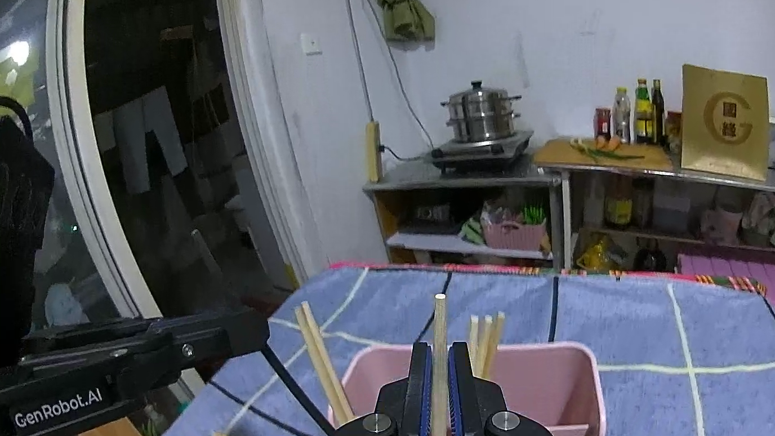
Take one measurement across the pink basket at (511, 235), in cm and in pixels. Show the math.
True span ≈ 20.9 cm
Edges: (483, 235), (543, 236)
Span in the image = √((543 - 483)² + (236 - 235)²) = 60 px
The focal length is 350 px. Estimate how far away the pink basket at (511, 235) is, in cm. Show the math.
Depth = focal length · true span / span in the image = 350 · 20.9 / 60 = 121.9 cm
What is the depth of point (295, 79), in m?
0.96
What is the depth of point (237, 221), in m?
2.34
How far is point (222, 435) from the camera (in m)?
0.32
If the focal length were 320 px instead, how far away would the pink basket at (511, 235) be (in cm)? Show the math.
Depth = focal length · true span / span in the image = 320 · 20.9 / 60 = 111.5 cm
